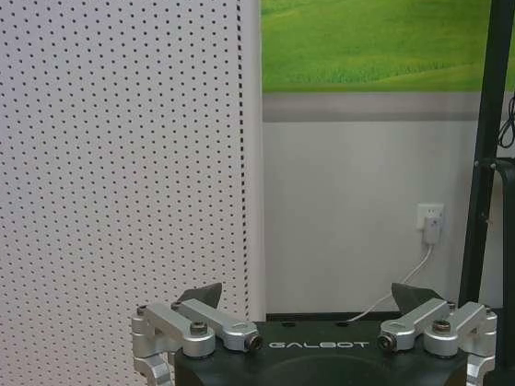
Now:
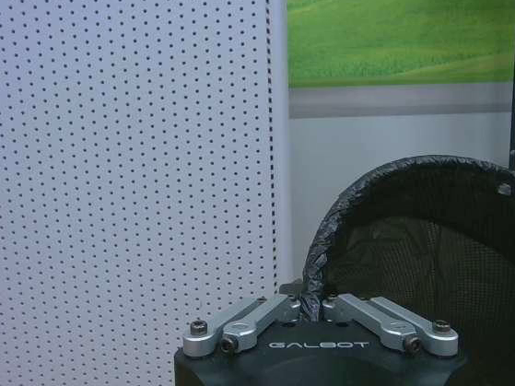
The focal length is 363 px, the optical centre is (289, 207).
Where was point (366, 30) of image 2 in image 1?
[344, 37]
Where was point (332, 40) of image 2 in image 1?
[311, 46]
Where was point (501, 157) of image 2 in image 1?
[467, 167]
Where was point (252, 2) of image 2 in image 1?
[226, 50]
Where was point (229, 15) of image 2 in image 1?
[204, 62]
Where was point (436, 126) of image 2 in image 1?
[408, 133]
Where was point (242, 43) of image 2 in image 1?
[216, 89]
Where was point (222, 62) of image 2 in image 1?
[197, 106]
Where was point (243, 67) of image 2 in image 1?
[217, 111]
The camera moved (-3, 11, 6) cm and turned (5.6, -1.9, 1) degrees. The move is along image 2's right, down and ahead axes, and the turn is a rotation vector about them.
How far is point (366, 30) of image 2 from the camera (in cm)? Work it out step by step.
Match in image 1: (344, 37)
Lens distortion: small
Corrected for the turn = (344, 37) rotated by (-5.6, 1.9, -1) degrees = (351, 77)
Shift in y = 77 − 30 = 47 px
Pixels from centre = 77 − 207 = -130 px
Depth = (focal length × move down − pixels from centre × move ahead) ÷ shift = (363 × 11 − (-130) × 6) ÷ 47 = (3993 − (-780)) ÷ 47 = 4773 ÷ 47 = 101.6 cm
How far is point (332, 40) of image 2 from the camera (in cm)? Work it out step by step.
Match in image 1: (311, 46)
Lens distortion: small
Corrected for the turn = (311, 46) rotated by (-5.6, 1.9, -1) degrees = (320, 86)
Shift in y = 86 − 40 = 46 px
Pixels from centre = 86 − 207 = -121 px
Depth = (focal length × move down − pixels from centre × move ahead) ÷ shift = (363 × 11 − (-121) × 6) ÷ 46 = (3993 − (-726)) ÷ 46 = 4719 ÷ 46 = 102.6 cm
